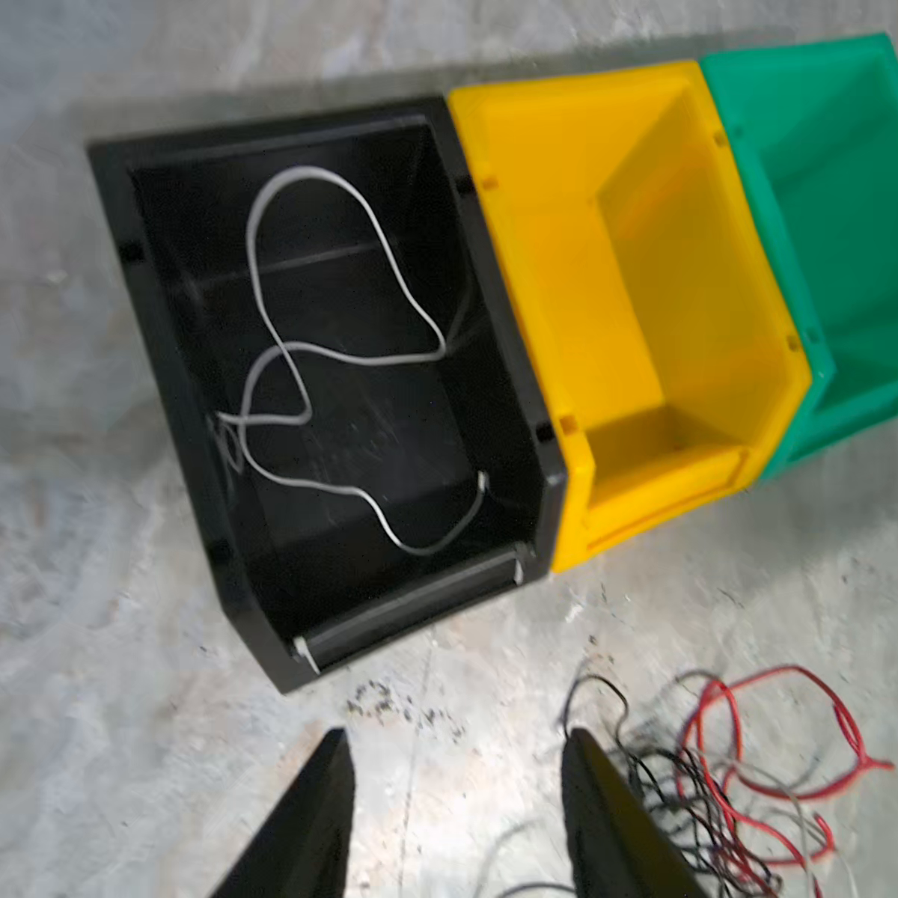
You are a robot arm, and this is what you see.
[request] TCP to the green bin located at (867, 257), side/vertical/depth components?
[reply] 0.232 meters to the right; 0.057 meters up; 0.233 meters forward
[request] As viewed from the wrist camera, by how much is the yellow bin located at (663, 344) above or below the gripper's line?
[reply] 0.018 meters up
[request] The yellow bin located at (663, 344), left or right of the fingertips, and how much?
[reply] 0.116 meters to the right
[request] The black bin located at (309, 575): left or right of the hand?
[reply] left
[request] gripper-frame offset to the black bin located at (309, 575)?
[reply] 0.063 meters to the left; 0.056 meters down; 0.121 meters forward
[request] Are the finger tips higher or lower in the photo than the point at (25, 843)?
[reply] higher
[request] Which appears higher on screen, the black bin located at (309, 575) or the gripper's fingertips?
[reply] the black bin located at (309, 575)
